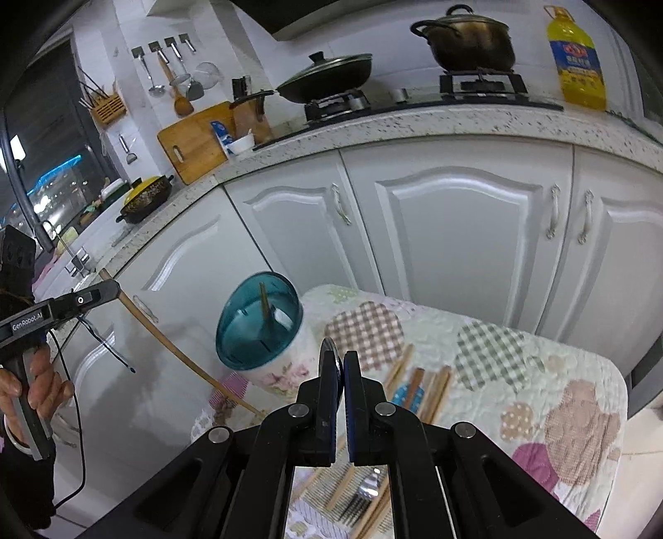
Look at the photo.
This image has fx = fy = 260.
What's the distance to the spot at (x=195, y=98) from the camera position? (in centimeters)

roughly 75.0 centimeters

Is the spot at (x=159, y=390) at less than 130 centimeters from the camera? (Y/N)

Y

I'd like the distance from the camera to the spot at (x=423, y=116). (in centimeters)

roughly 30.7 centimeters

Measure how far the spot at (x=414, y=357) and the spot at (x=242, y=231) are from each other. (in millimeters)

roughly 718 millimeters

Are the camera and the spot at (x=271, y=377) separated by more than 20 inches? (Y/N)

N

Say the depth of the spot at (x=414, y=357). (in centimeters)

roughly 32.1 centimeters

